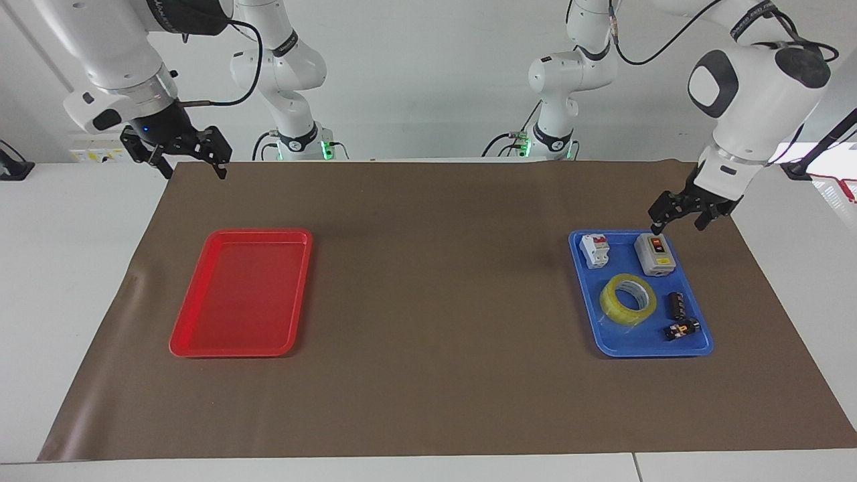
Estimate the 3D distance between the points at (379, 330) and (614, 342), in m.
0.526
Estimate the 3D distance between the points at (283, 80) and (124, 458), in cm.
92.0
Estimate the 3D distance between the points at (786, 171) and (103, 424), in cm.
188.8
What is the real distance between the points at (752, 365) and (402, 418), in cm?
77.4
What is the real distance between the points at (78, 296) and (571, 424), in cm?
113.7
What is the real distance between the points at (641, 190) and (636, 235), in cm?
20.0
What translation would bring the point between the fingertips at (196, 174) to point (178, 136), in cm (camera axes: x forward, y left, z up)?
-11.1, -3.6, 3.8
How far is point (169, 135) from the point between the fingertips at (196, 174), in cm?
13.0
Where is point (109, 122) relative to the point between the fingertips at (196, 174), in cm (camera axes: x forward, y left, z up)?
-18.8, 0.5, 3.6
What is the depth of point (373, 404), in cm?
83.8
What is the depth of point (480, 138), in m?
1.965
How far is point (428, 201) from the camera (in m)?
1.160
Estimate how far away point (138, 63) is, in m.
0.507
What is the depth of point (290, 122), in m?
1.212
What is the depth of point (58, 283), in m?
0.983
